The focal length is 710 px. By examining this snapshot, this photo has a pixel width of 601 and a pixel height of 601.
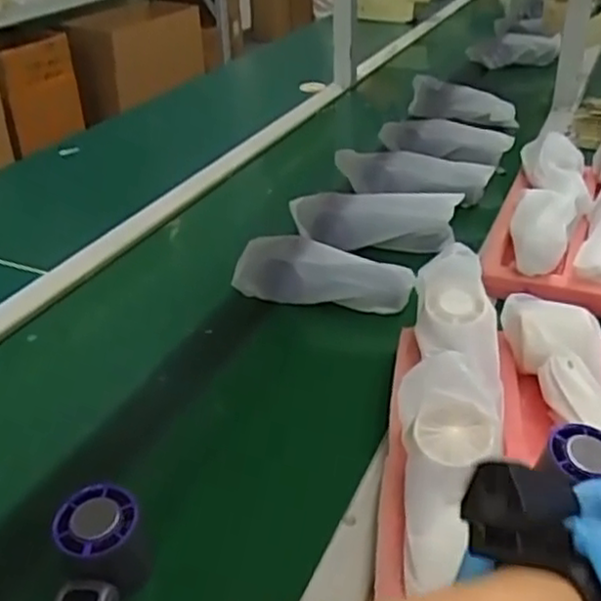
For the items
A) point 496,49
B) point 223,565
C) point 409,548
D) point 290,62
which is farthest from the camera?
point 290,62

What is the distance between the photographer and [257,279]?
732mm

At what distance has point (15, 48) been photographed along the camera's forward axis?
87.28 inches

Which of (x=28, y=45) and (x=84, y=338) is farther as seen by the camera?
(x=28, y=45)

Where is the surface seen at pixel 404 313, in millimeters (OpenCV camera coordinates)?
(107, 13, 730)

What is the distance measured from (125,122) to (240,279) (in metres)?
0.521

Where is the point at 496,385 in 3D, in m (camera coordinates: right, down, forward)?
(0.158, 0.068, 0.568)

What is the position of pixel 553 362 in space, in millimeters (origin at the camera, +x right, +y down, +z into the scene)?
(199, 48, 554)

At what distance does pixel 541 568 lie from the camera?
0.980 feet

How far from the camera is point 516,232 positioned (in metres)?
0.735

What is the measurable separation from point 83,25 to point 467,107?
1756 mm

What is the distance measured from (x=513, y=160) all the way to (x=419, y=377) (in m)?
0.624

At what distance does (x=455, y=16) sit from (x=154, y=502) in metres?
1.550

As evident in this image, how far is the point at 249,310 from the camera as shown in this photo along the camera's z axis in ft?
2.439

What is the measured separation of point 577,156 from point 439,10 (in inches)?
39.58

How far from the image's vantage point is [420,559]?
433mm

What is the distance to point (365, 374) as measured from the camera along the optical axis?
0.724 metres

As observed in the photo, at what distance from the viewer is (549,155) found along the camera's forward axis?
0.868 m

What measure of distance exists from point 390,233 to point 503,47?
0.832 m

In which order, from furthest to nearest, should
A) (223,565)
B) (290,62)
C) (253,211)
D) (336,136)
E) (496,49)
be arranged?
(290,62) > (496,49) > (336,136) > (253,211) > (223,565)

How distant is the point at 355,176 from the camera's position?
899 millimetres

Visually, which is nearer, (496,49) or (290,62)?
(496,49)

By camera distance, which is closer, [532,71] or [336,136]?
[336,136]
